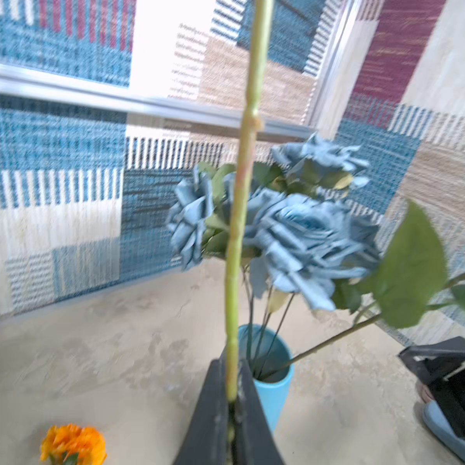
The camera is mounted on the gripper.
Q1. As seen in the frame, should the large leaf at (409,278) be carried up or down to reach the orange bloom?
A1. down

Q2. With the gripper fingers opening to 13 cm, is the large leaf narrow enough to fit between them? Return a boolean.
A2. true

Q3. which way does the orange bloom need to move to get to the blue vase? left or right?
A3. right

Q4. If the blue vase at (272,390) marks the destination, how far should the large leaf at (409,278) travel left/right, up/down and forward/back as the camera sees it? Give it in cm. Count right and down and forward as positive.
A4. (-9.5, +10.5, +4.4)

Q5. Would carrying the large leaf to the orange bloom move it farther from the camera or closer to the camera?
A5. farther

